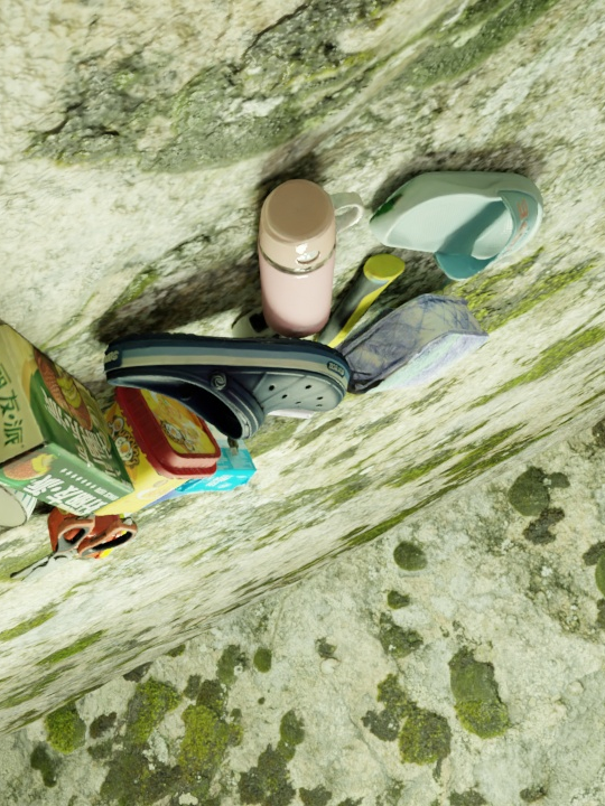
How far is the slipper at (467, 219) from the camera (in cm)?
97.9
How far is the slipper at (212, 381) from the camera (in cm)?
96.5
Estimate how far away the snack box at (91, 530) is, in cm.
132.7
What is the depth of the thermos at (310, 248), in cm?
88.4
